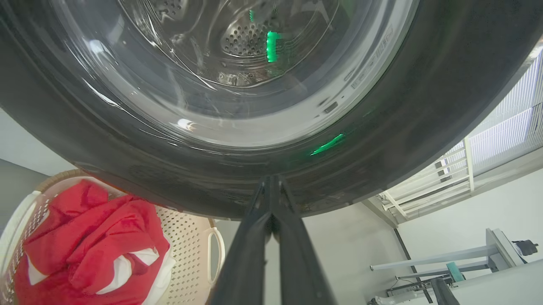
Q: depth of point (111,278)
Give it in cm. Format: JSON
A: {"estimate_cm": 28.0}
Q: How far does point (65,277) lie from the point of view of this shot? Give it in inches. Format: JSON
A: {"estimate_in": 10.9}
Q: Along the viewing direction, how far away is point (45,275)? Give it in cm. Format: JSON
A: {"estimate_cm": 27.0}
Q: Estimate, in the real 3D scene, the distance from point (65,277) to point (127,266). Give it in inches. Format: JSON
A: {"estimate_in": 3.2}
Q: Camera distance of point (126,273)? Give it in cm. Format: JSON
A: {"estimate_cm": 29.9}
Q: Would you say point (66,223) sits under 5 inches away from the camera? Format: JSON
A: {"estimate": false}
